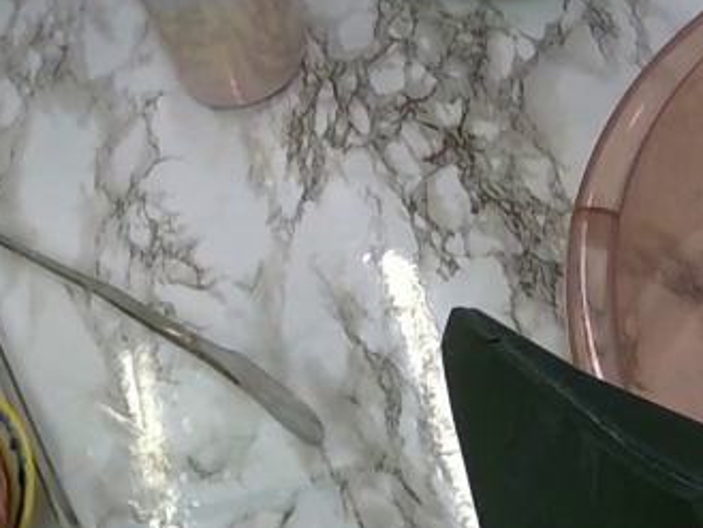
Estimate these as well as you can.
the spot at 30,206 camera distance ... 50.4 cm.
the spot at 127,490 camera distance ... 41.7 cm.
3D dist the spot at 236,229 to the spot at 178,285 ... 4.6 cm.
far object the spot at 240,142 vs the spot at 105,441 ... The spot at 240,142.
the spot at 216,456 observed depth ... 42.0 cm.
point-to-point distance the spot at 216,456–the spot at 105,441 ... 6.2 cm.
